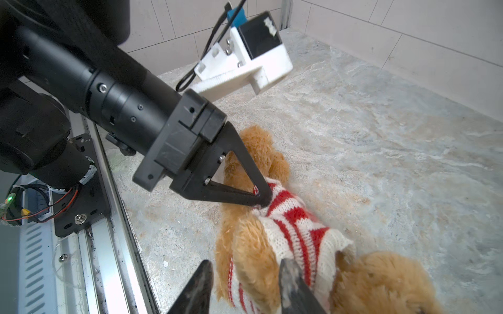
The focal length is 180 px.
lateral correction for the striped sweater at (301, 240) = 1.7 inches to the right.
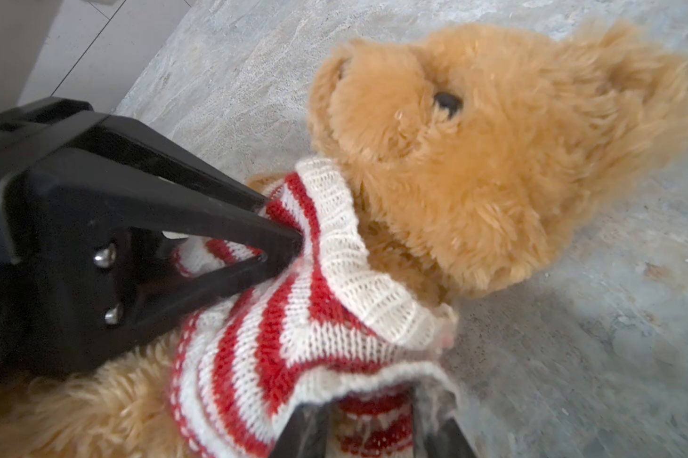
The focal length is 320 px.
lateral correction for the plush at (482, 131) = 1.6 inches to the right.
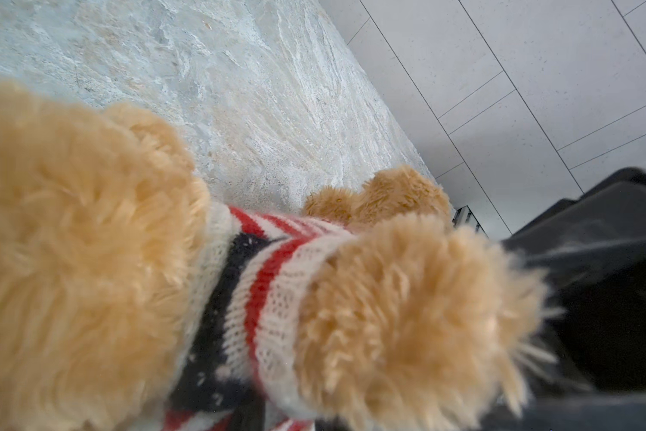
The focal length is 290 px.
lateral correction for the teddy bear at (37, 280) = 2.0 inches to the left.
